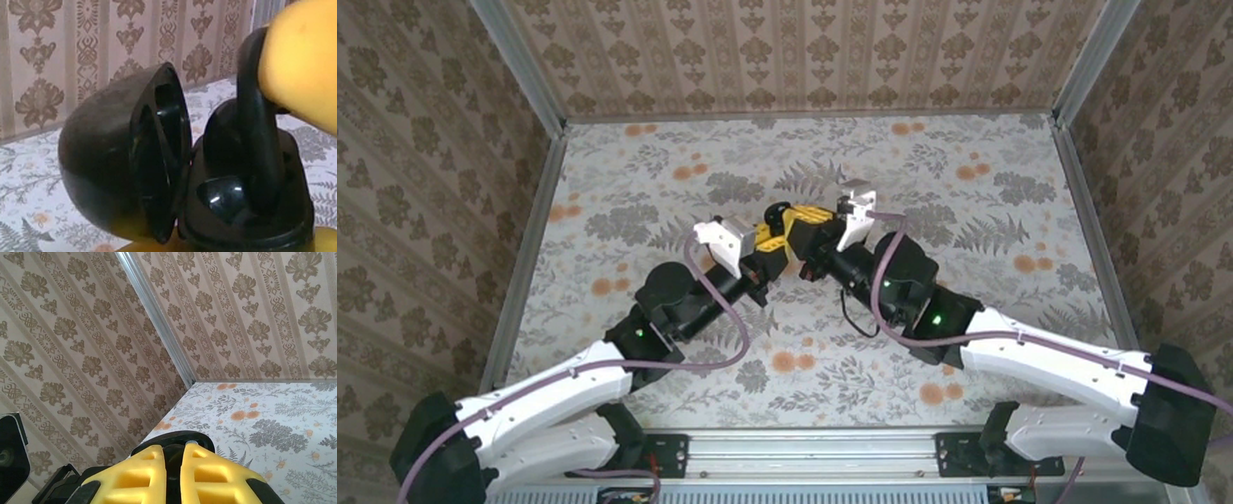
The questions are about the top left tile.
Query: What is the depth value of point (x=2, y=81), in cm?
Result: roughly 65.5 centimeters
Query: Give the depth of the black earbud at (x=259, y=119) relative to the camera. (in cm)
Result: roughly 7.9 centimeters
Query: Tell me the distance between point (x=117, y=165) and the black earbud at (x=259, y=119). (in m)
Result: roughly 0.025 meters
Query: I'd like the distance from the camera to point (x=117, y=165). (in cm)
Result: roughly 6.7 centimeters
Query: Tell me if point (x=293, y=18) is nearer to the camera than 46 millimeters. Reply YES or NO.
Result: NO
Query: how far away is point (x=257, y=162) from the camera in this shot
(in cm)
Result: roughly 7.8 centimeters
